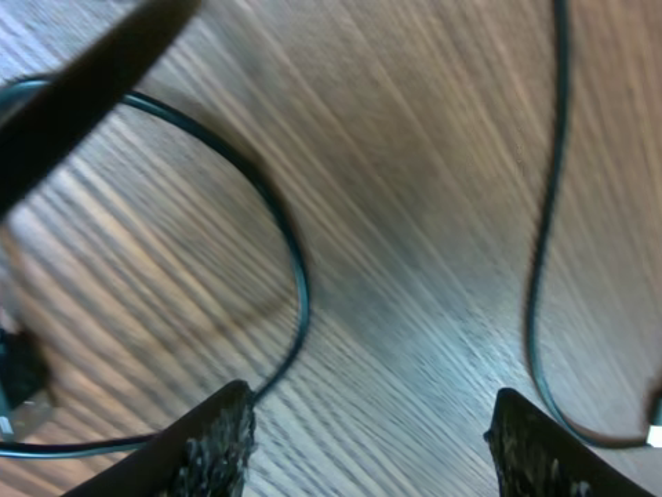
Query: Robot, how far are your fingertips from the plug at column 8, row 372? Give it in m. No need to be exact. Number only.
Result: 0.10
